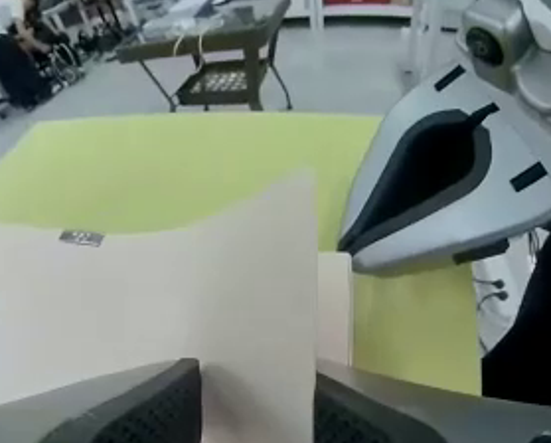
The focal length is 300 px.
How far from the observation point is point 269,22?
0.952 metres

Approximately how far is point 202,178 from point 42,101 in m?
3.399

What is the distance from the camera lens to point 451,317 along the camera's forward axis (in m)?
0.180

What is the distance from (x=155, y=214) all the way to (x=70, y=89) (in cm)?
329.5

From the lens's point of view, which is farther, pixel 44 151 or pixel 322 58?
pixel 322 58

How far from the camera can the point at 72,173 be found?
303 mm

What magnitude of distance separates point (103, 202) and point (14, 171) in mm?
206

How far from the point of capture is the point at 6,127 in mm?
2223

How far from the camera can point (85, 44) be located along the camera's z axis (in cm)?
282.3

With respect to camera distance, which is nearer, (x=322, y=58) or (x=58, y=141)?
(x=58, y=141)

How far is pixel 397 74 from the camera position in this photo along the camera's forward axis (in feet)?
6.460

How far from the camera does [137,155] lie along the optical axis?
0.308 metres

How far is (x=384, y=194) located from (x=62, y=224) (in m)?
0.288

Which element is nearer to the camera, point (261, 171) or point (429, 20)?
point (261, 171)

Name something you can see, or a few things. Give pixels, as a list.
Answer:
- cover (186, 275)

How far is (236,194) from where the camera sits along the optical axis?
10.21 inches

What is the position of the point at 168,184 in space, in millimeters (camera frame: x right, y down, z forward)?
(-102, -35, 274)

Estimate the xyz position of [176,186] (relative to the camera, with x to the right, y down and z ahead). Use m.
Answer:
(-0.093, -0.033, 0.272)
